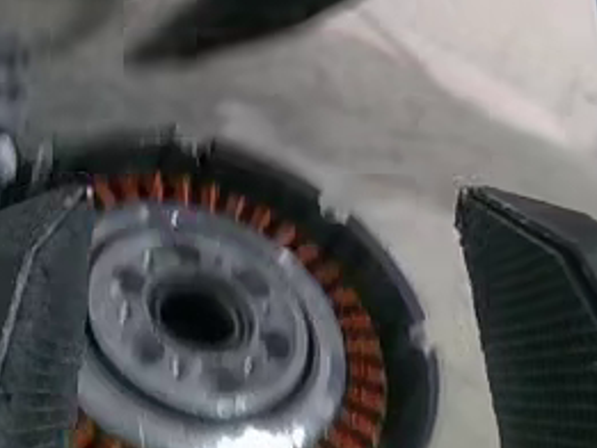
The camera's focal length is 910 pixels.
What's the camera's distance to the spot at (515, 12)?

37.0 cm

distance camera the motor housing at pixel (211, 378)

14.3 cm

Can you tell how far the spot at (524, 83) is from the camera?

32.9 cm

Tell me if the spot at (239, 101) is beyond 40 cm from the camera. (yes/no)

no

How far does the motor housing at pixel (211, 378) sit from the spot at (275, 442)?

1.4 cm

